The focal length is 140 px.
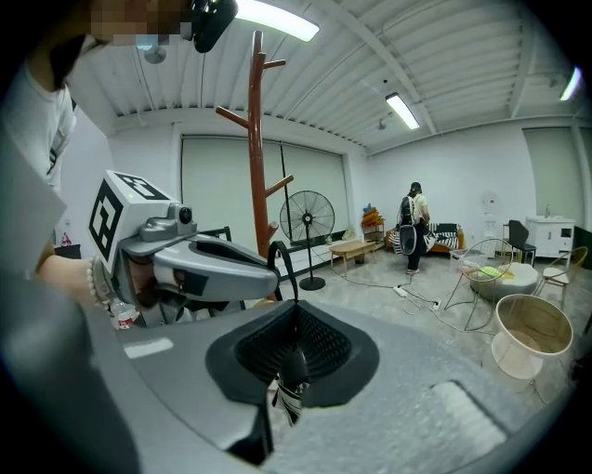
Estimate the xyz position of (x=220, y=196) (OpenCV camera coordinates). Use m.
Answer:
(-1.116, -0.596, 1.896)

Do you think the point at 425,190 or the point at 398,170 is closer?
the point at 425,190

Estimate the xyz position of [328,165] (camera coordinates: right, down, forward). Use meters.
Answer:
(0.735, -1.609, 2.931)

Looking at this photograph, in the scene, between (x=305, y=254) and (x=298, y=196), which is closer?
(x=298, y=196)

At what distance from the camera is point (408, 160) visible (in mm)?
2543

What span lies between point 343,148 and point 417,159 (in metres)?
1.778

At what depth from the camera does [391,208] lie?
10.375 ft

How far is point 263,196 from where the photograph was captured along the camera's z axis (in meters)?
0.309

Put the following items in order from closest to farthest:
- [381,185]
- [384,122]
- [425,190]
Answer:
[384,122], [425,190], [381,185]

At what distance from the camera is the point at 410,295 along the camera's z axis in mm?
1327

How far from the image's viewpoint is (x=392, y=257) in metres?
2.568

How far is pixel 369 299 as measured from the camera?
58.27 inches

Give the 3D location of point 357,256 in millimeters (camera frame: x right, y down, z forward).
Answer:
(1232, 386, 2684)

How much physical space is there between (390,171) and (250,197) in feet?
11.201

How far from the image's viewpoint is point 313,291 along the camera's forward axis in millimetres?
1894

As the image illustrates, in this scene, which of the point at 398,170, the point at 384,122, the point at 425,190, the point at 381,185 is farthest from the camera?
the point at 381,185

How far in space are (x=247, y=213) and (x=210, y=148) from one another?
3.879ft

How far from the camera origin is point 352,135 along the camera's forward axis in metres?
2.653

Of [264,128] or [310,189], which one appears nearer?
[264,128]

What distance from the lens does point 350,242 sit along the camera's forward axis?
8.990 feet

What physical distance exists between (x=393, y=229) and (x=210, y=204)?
385.6 centimetres

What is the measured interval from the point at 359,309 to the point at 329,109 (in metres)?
2.939

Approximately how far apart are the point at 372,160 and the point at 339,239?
2444mm
